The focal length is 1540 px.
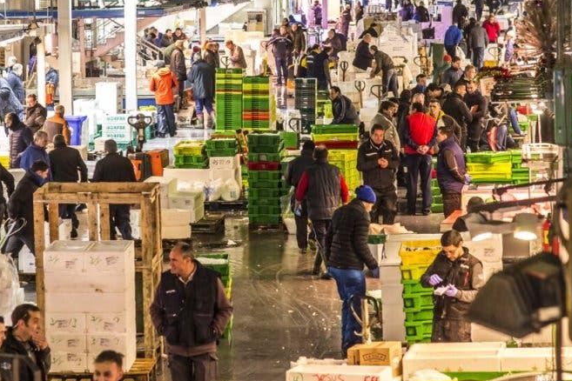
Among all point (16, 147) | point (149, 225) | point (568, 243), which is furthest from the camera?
point (16, 147)

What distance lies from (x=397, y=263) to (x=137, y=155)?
7.28 meters

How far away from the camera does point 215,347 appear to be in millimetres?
10518

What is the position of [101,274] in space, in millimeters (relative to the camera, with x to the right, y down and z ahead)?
(-1359, 619, 11314)

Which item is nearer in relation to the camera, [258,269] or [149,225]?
[149,225]

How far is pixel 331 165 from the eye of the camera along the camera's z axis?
15.9 m

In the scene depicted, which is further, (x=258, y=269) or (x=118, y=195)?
(x=258, y=269)

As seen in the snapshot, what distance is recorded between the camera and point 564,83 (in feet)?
22.6

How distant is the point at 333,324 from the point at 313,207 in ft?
6.52

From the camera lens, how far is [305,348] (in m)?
13.2

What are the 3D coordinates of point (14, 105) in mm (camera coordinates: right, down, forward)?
(-5023, -1567, 28262)

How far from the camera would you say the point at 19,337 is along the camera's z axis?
29.9ft

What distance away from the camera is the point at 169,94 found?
2572cm

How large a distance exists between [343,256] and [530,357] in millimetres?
2787

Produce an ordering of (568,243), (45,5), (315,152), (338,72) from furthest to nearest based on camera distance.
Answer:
(45,5) → (338,72) → (315,152) → (568,243)

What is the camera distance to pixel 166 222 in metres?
15.9

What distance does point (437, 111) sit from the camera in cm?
1912

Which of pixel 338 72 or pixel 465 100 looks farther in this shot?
pixel 338 72

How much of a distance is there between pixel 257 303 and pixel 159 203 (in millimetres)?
2705

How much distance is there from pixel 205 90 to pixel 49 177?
10653mm

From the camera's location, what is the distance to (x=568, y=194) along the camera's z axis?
15.0 ft

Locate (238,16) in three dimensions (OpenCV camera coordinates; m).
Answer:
(-1.28, -4.73, 41.78)

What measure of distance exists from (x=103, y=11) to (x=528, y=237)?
2054 centimetres
